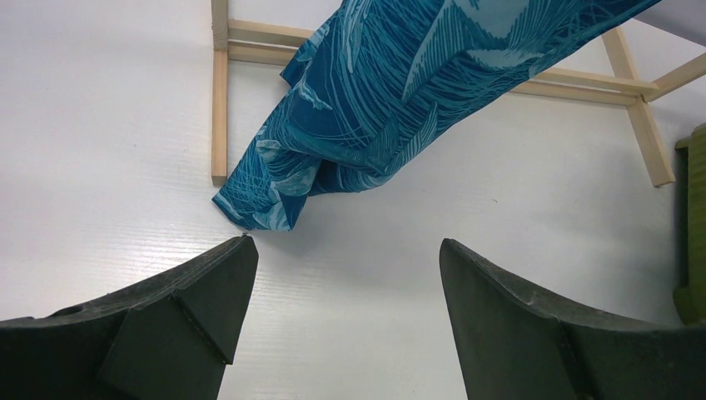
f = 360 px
Prompt: how about the spot at pixel [147, 181], is it farther than 0.1 m from the camera
Reply YES or NO.
Response: YES

Prompt: ok so the spot at pixel [32, 132] and the spot at pixel [142, 44], which one is further away from the camera in this shot
Response: The spot at pixel [142, 44]

Prompt: Can you tell how far the spot at pixel [375, 202] is from the camera?
Response: 0.364 m

